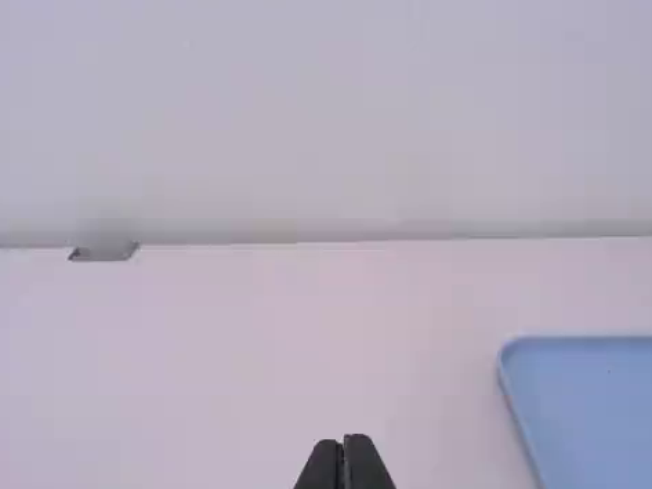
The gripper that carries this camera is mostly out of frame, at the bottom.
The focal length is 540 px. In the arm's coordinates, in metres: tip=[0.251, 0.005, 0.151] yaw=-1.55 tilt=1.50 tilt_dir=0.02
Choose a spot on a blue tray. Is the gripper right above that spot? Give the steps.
Blue tray: pixel (645, 442)
Spot straight below the gripper: below the image
Gap right in the image ≈ 0.189 m
Gap up in the image ≈ 0.176 m
Image right, in the arm's axes = (cos(yaw), sin(yaw)) = (cos(-1.55), sin(-1.55)) = (0.021, -1.000)
Image up, in the arm's axes = (-sin(yaw), cos(yaw)) = (1.000, 0.021)
Move = gap right × image right + gap up × image up = 0.189 × (0.021, -1.000) + 0.176 × (1.000, 0.021) = (0.180, -0.185) m
Goal = tip + move = (0.251, 0.005) + (0.180, -0.185) = (0.431, -0.180) m
Distance to move = √(0.180² + (-0.185)²) = 0.258 m
Lined up (within 0.02 m)? 0.258 ≥ 0.02, so no
